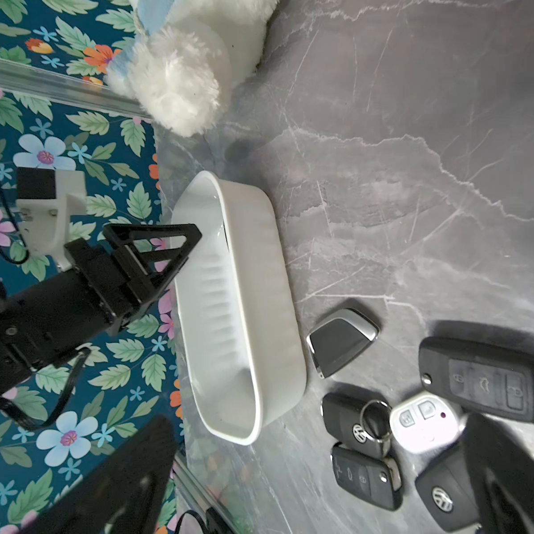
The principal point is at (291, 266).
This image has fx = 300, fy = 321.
The camera defines the axes x right, y down, z forward. What's the position of the black key fob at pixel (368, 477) relative to it in centimetres?
Answer: (4.7, 15.2, 22.5)
Can you work out the 3D position of the white plush bear relative to the camera? Please use x right, y down, z forward and give the numbers in centimetres.
Answer: (-7.6, -13.5, 20.7)
Give the 3D coordinates of the small car key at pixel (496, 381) relative to the camera origin, in centimetres, with the axis convention x right, y down, z forward.
Answer: (9.9, 5.9, 15.6)
